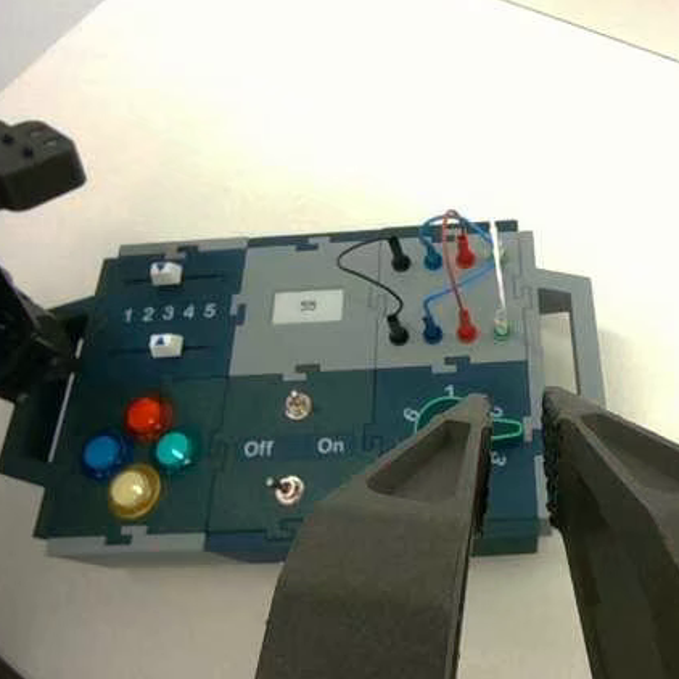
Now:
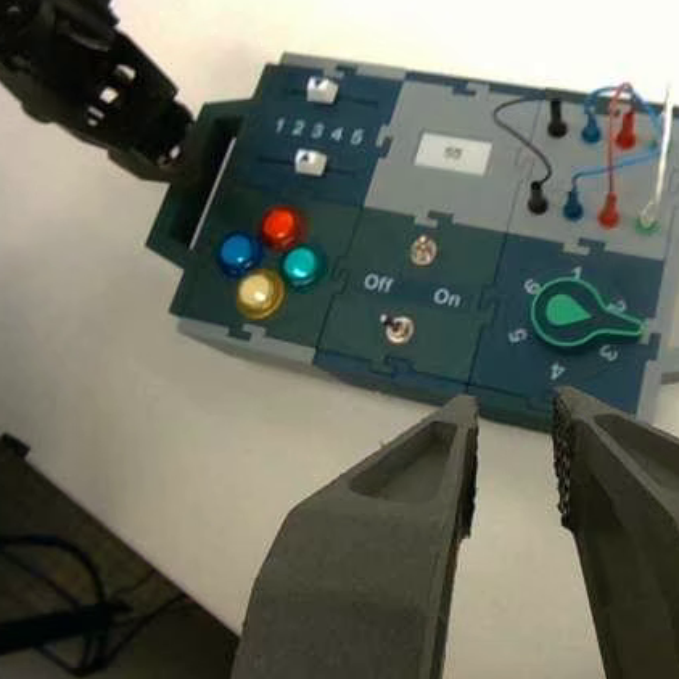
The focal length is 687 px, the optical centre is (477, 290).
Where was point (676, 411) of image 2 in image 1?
hidden
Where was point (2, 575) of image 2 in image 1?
out of view
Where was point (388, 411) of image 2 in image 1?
hidden
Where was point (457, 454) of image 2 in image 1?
on the gripper
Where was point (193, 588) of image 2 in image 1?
out of view
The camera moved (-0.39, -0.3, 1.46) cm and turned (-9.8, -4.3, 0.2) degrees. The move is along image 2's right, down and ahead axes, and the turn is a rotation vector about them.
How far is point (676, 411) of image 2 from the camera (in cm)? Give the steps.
In image 1: hidden, so can't triangulate
Estimated depth ≈ 48.0 cm
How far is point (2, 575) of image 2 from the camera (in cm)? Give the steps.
In image 1: out of view, so can't triangulate
Estimated depth ≈ 117.7 cm
